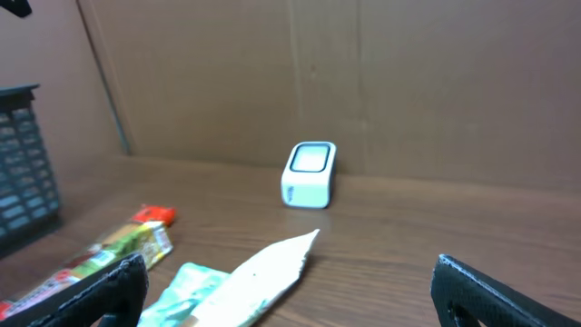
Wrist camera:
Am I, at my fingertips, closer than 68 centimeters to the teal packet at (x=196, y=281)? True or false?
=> true
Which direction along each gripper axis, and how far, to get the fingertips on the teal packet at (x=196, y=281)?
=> left: 11.9 centimeters; down: 22.6 centimeters; forward: 20.8 centimeters
